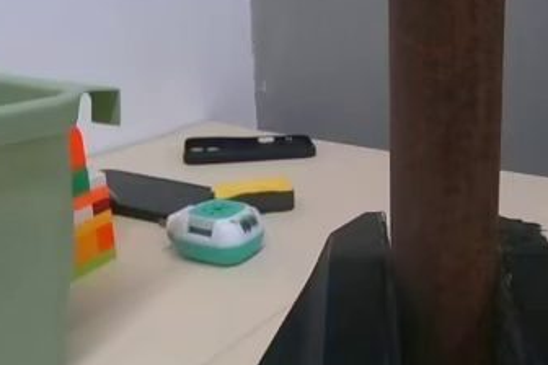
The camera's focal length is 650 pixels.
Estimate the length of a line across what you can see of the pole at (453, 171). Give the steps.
True size ~ 1.1 cm
Edge pixels: (392, 171), (498, 171)
Size in pixels = 498 - 392 = 106 px
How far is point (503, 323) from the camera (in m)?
0.07
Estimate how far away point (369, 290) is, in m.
0.07
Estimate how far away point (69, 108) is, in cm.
26.7
